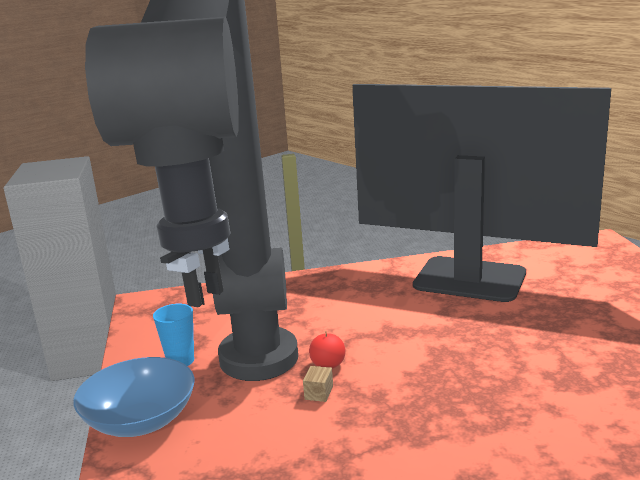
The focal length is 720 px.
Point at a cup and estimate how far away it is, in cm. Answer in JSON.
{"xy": [176, 332], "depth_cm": 127.6}
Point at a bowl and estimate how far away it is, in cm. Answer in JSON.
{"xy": [134, 396], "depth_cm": 122.2}
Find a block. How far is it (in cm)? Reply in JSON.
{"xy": [318, 383], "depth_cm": 117.6}
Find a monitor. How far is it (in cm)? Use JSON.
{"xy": [481, 172], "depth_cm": 143.6}
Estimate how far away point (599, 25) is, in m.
3.535
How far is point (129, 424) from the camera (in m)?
1.069
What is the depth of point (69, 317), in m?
2.745
